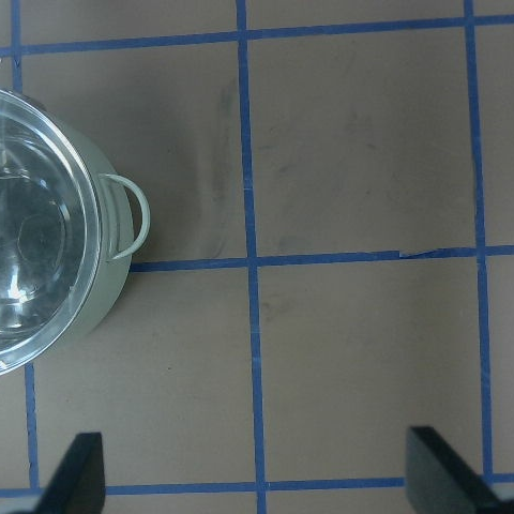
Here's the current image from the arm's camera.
Operator: Tell me whether the jaws would still fall short of the lid once pushed 500 mm along their axis. Answer yes or no.
Robot: No.
Operator: How far across, left or right, is the lid from the jaws?
Robot: Left: 194 mm.
